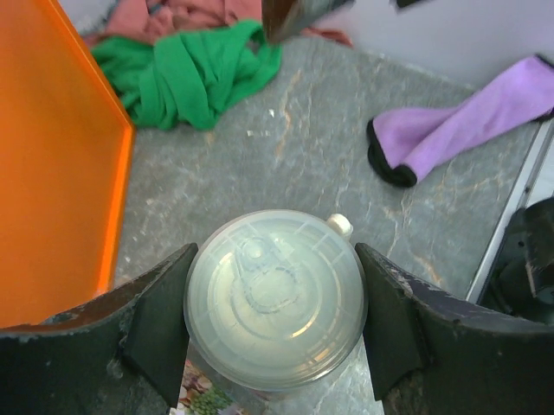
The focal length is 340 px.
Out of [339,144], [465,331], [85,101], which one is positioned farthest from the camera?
[339,144]

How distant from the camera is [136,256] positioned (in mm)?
386

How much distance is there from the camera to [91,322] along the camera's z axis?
0.071 metres

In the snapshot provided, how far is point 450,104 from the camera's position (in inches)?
18.64

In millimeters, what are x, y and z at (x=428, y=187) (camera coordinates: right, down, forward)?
(178, -24, 409)

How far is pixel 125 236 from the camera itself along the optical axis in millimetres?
399

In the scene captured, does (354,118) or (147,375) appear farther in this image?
(354,118)

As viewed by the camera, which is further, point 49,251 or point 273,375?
point 49,251

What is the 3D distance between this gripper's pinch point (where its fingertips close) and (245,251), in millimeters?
32

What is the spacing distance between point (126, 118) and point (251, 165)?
0.603 feet

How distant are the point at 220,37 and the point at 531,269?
473 millimetres

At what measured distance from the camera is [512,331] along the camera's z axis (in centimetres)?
5.5

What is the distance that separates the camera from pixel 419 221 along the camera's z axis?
0.387 metres

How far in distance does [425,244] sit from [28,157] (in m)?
0.388

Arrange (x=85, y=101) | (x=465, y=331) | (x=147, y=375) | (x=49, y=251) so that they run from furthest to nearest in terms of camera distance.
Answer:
(x=85, y=101)
(x=49, y=251)
(x=147, y=375)
(x=465, y=331)

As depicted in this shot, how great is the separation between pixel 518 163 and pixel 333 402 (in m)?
0.360

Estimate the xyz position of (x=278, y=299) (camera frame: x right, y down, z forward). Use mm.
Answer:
(-1, 31, 112)

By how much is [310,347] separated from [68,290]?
0.939ft

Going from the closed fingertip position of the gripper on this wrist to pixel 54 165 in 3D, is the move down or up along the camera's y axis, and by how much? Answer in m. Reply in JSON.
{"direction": "up", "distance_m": 0.057}

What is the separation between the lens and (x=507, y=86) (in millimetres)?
438

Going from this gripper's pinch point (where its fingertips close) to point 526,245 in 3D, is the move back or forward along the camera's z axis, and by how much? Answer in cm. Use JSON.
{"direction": "forward", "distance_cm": 11.6}

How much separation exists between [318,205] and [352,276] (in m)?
0.289

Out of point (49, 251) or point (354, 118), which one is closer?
point (49, 251)

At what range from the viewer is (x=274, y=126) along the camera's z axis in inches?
18.52

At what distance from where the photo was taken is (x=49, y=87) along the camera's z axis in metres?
0.308

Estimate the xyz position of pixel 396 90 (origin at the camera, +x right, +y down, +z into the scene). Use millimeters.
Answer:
(168, -171, 493)

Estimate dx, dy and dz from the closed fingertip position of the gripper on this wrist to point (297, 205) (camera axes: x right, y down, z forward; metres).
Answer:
(0.020, -0.021, 0.257)
